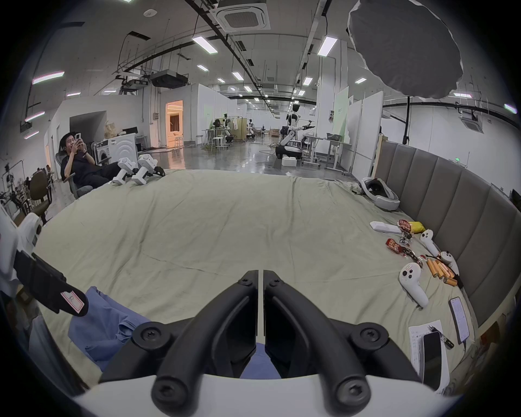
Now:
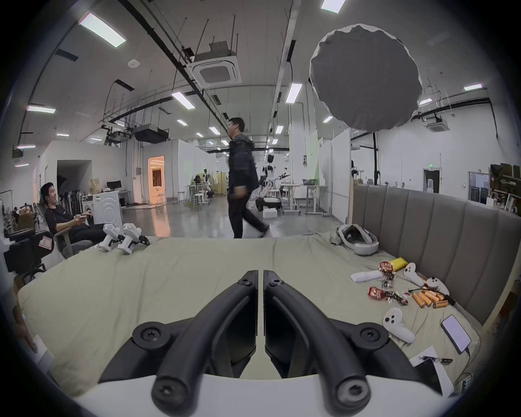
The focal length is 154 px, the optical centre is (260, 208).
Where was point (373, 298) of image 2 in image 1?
[391, 249]
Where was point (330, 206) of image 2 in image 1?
[351, 166]
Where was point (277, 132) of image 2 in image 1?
[304, 83]
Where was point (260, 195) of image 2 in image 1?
[281, 143]
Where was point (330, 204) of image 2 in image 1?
[352, 163]
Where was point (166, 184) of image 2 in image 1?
[184, 129]
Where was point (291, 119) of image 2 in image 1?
[321, 73]
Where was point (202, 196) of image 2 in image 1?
[220, 140]
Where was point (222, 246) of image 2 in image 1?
[238, 176]
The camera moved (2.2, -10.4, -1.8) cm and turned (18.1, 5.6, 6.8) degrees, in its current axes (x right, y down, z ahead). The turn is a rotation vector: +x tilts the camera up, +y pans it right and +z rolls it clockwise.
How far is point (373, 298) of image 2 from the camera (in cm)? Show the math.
In image 1: (391, 249)
Lens distortion: too large to triangulate
Depth ~ 37.5 cm
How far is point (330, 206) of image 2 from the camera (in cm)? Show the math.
In image 1: (351, 166)
Lens distortion: too large to triangulate
Depth ~ 341.9 cm
